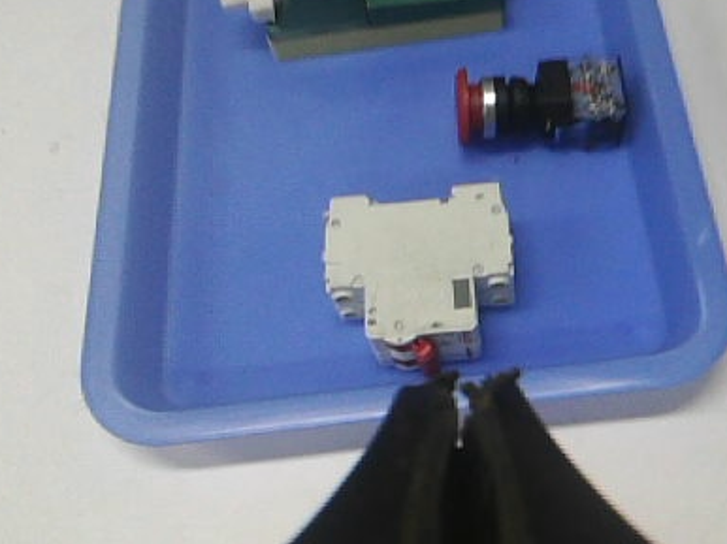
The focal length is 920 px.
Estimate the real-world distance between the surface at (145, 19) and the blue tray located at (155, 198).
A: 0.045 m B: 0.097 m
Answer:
B
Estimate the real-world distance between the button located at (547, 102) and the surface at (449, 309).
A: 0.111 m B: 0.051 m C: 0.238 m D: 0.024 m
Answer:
A
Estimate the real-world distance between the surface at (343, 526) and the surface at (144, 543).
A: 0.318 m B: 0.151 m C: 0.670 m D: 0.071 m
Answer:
A
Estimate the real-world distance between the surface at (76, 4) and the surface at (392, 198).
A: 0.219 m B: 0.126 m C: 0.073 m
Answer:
A
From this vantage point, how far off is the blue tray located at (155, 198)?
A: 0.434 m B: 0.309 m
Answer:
A
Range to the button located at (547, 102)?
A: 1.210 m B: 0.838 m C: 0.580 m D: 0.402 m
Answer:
D
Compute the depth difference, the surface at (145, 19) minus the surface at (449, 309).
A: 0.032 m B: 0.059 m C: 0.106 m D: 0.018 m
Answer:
C
